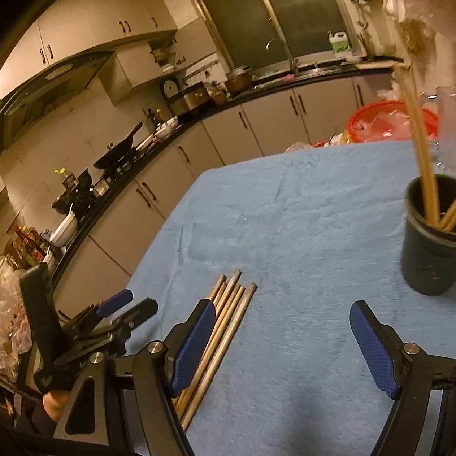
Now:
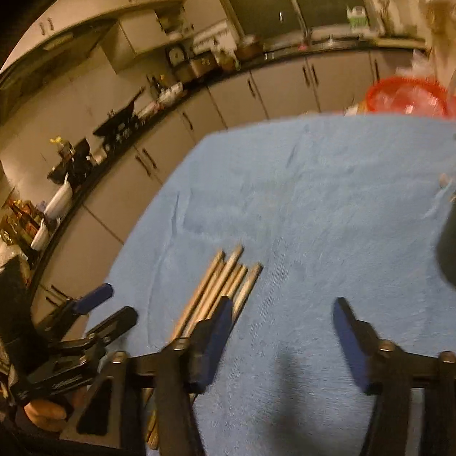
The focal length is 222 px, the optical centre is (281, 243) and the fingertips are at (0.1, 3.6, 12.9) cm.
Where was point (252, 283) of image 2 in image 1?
[249, 299]
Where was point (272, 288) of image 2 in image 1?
[264, 303]
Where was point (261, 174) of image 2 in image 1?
[253, 207]
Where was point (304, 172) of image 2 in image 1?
[290, 204]
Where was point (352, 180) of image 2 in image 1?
[331, 208]
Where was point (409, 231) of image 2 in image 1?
[378, 248]
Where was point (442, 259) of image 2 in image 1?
[405, 269]
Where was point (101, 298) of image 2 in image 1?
[122, 303]
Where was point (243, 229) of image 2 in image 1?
[239, 257]
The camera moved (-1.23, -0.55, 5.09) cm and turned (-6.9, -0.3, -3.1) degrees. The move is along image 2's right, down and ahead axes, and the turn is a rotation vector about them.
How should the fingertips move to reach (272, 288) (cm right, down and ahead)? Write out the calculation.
In image 1: (264, 303)
Lens distortion: too large to triangulate
Depth ≈ 21.0 cm
Right of the camera ≈ -0.9 cm
Down from the camera ≈ 4.4 cm
From the fingertips = (right, down, depth) - fingertips = (-0.9, 4.4, 21.0) - (0.1, 3.6, 12.9) = (-1.0, 0.8, 8.1) cm
Would the fingertips close on that exact spot? no
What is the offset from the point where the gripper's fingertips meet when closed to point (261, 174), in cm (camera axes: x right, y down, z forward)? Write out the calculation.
In image 1: (253, 207)
Lens distortion: small
With the camera's turn undone = (253, 207) rotated by (6.9, 0.3, 3.1) degrees = (256, 177)
Parallax in x = 256 - 261 = -5 px, too small to triangulate
Depth ≈ 32.5 cm
Right of the camera ≈ -3.1 cm
Down from the camera ≈ -10.5 cm
From the fingertips = (right, down, depth) - fingertips = (-3.1, -10.5, 32.5) - (0.1, 3.6, 12.9) = (-3.2, -14.1, 19.6) cm
Would the fingertips close on that exact spot? no
